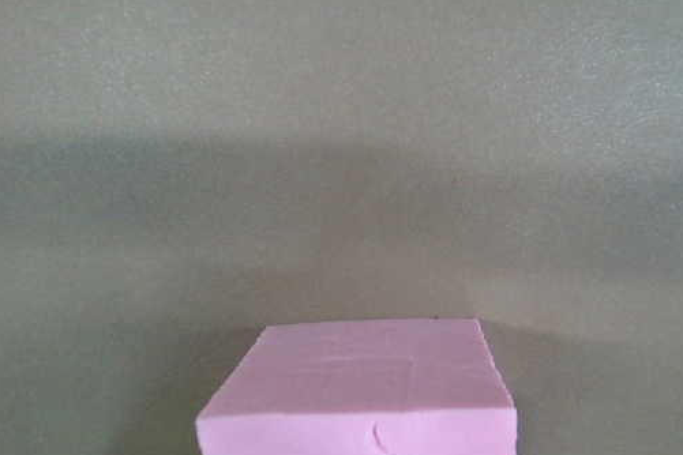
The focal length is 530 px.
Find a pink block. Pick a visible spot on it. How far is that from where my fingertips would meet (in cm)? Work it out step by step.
Where the fingertips would meet: at (376, 440), depth ≈ 16.4 cm
Pink block: at (357, 440), depth ≈ 9.9 cm
Forward = object depth - fingertip depth = 9.9 - 16.4 = -6.5 cm
Right of the fingertips ≈ 0.1 cm
Down from the fingertips ≈ -2.4 cm
Straight-line distance = √(forward² + right² + down²) = √((-6.5)² + 0.1² + (-2.4)²) = 6.9 cm
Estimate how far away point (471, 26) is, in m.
0.143
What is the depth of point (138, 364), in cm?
16.1
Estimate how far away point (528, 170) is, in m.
0.150
